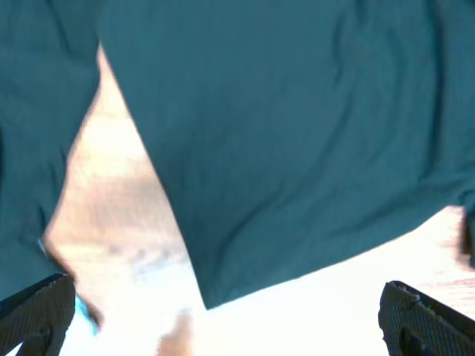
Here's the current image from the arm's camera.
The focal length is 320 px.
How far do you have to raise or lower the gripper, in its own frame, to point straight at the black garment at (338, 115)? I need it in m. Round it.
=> down 0.03 m
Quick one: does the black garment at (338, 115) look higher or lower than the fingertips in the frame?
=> higher
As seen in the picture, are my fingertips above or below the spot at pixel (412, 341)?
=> above
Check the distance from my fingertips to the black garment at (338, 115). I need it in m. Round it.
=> approximately 0.35 m
